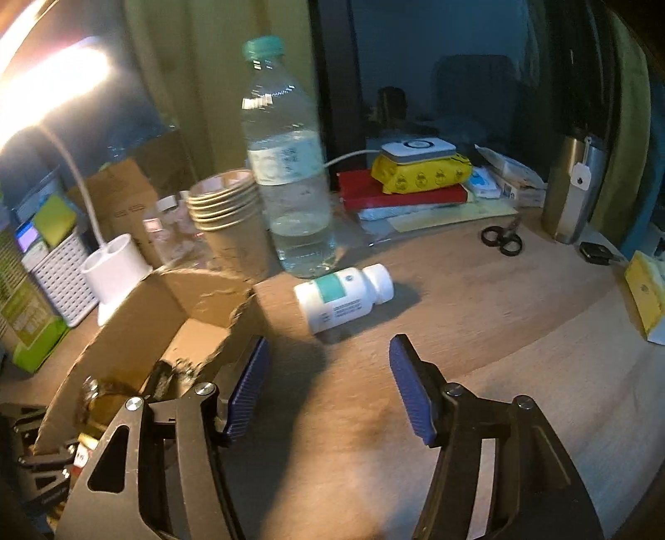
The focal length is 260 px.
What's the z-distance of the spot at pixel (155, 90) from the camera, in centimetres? 23.9 centimetres.
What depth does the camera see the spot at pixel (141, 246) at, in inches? 11.6 inches.
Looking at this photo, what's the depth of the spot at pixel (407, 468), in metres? 0.119 metres.
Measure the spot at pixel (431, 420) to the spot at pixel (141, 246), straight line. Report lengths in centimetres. 38.6 centimetres.
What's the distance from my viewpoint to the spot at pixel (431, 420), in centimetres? 6.4 centimetres.
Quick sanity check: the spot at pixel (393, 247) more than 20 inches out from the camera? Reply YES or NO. NO.
